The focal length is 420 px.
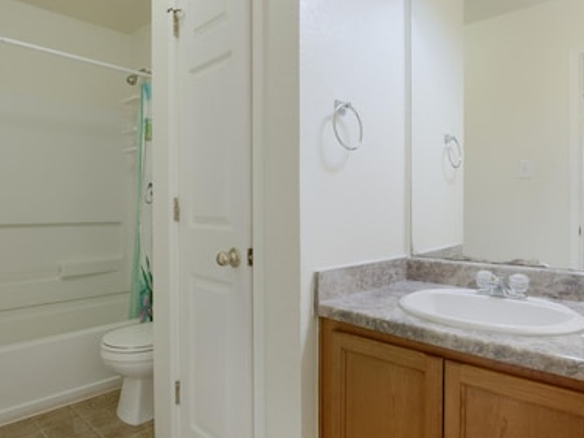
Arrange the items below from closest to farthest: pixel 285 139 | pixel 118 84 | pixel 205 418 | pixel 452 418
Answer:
pixel 452 418 < pixel 285 139 < pixel 205 418 < pixel 118 84

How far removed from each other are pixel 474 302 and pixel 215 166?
1024 millimetres

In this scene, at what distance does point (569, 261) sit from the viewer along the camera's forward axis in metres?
1.33

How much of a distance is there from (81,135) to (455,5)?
2.66 meters

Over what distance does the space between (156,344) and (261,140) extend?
1109mm

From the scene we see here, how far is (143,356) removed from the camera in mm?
2143

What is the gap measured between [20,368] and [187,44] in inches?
74.8

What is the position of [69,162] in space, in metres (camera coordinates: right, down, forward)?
(-1.57, -0.41, 3.06)

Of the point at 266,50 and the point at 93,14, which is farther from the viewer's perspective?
the point at 93,14

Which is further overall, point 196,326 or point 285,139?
point 196,326

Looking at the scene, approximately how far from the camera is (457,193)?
1.65 metres

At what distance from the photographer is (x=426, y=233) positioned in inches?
65.9

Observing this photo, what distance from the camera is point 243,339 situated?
1.47m

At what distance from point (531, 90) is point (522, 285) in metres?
0.75

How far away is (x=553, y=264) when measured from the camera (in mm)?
1357

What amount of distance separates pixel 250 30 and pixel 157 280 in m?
1.13

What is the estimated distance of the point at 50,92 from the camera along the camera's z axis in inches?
118

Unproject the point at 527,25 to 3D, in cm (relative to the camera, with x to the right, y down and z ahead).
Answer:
(88, -72, 148)

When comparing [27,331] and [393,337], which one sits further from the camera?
[27,331]

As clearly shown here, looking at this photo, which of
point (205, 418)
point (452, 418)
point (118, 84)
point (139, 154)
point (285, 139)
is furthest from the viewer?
point (118, 84)

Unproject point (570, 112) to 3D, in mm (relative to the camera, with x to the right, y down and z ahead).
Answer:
(981, -374, 1393)

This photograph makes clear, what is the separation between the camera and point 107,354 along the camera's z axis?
7.15 feet

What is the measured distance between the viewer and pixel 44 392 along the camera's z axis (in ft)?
7.85
